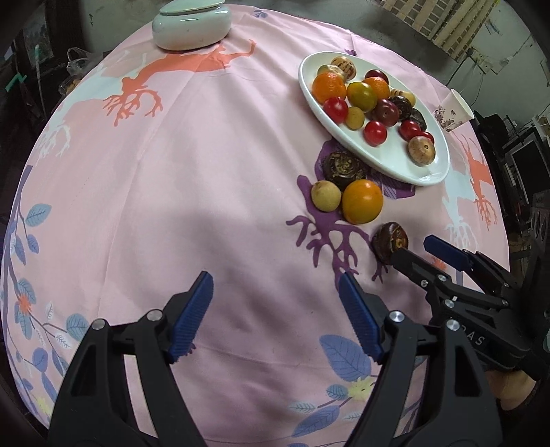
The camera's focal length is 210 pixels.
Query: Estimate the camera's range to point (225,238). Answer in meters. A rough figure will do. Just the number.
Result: 0.17
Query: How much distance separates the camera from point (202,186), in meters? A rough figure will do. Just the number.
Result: 0.18
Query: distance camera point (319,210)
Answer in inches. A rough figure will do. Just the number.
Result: 8
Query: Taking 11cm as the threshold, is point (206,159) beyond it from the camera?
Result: Yes
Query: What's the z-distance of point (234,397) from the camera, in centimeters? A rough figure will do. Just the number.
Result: 13
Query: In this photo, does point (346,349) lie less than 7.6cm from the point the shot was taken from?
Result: No
